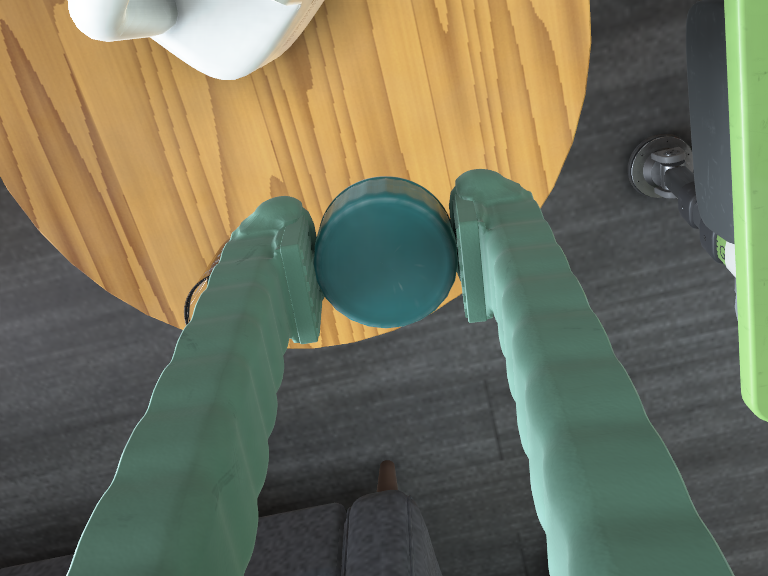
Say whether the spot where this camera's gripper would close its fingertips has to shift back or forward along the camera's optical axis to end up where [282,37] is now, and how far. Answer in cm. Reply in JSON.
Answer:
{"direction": "forward", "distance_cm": 14.8}

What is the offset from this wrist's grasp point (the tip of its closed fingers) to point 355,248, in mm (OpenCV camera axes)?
(-10, 2, -18)

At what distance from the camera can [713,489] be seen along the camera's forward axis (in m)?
1.299

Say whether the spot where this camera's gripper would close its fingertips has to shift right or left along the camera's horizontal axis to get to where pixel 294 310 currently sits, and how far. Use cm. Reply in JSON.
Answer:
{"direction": "left", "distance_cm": 2.7}

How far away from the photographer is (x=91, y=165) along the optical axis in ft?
1.781

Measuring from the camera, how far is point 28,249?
1103mm

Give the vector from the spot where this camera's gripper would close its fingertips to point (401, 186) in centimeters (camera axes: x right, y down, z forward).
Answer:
(0.5, -1.8, -1.4)

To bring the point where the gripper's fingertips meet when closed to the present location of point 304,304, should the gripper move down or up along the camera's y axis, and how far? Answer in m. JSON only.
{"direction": "down", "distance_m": 0.019}

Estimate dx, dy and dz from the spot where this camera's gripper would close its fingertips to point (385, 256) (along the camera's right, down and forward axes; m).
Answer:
(0.000, 0.005, -0.017)

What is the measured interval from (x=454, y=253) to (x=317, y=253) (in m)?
0.044

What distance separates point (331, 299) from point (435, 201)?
0.047 m

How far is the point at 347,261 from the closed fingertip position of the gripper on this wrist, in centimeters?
2.1

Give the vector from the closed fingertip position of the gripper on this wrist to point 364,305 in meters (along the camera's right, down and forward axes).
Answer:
(-0.007, 0.020, -0.010)

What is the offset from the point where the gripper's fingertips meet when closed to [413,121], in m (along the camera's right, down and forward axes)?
(0.022, -0.115, 0.296)

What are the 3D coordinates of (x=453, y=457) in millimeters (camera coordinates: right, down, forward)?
(130, 316, 1268)

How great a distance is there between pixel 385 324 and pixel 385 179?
0.157ft

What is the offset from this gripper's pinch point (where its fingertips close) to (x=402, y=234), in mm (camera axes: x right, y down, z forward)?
(5, -2, -20)

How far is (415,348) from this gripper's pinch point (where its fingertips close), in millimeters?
952

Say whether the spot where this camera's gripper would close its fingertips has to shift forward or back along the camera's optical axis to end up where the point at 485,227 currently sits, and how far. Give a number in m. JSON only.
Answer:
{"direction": "back", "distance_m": 0.039}

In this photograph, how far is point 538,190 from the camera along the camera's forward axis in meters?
0.552
